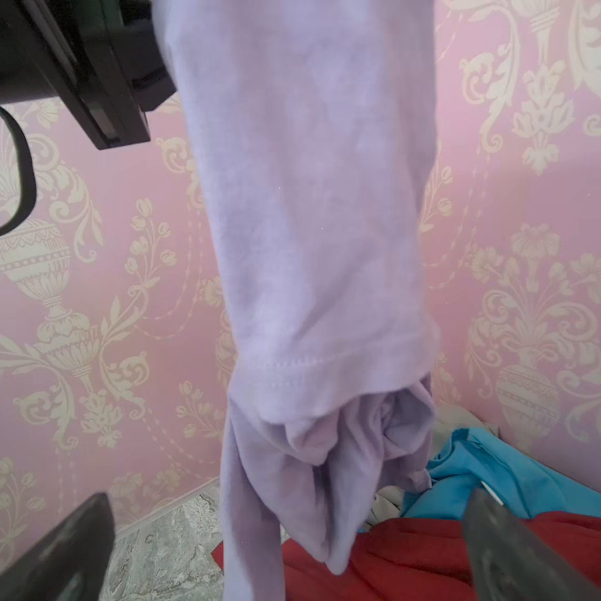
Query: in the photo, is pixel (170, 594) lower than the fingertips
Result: Yes.
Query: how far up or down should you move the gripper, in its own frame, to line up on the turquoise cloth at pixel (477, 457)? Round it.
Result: The TCP, moving up or down in the gripper frame to center on the turquoise cloth at pixel (477, 457), needs to go 0.23 metres down.
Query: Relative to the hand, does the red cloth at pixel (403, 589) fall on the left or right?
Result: My answer: right.
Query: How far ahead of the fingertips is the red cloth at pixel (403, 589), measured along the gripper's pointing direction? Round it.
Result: The red cloth at pixel (403, 589) is 0.11 metres ahead.
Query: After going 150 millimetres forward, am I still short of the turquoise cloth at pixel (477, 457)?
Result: yes
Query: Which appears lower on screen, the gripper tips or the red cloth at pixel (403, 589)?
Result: The red cloth at pixel (403, 589) is lower in the photo.
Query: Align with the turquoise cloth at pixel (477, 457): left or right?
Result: Right, no doubt.
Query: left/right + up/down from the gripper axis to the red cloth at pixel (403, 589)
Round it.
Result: To line the gripper up with the red cloth at pixel (403, 589) in its own frame, it should move 0.11 metres right and 0.26 metres down.
